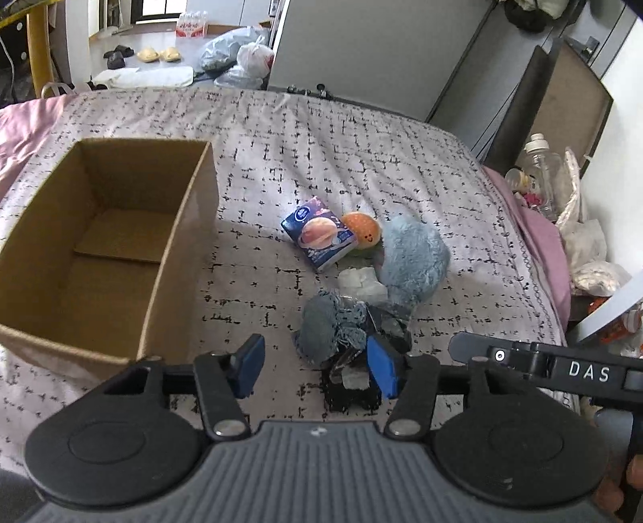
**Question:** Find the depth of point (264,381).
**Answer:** Roughly 9.1 inches from the viewpoint.

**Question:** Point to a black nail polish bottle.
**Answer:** I don't see the black nail polish bottle anywhere in the frame.

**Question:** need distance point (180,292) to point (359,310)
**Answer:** 5.3 inches or so.

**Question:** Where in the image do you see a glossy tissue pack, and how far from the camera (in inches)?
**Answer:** (320,237), 11.7 inches

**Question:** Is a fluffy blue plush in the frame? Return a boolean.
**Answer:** true

